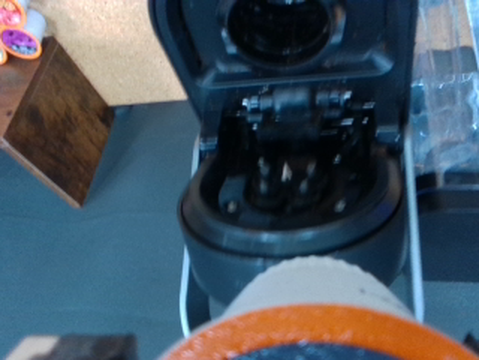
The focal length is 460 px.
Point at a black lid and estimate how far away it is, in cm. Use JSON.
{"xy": [234, 50], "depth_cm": 22.4}
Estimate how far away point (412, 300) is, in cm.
22.0
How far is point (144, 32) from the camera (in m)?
0.577
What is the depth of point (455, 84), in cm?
34.6
